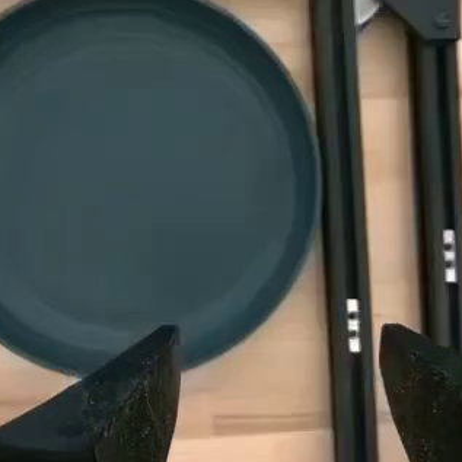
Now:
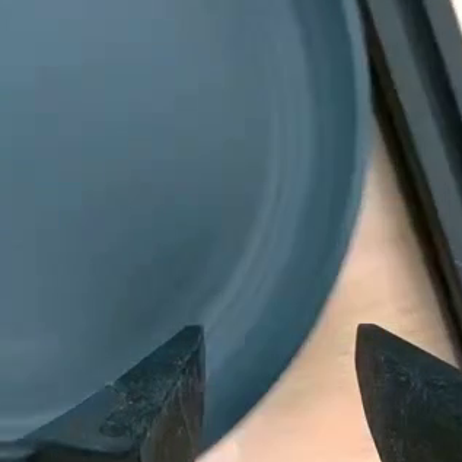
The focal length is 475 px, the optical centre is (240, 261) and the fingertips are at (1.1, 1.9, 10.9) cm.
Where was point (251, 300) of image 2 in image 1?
[238, 301]
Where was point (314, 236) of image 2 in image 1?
[278, 279]
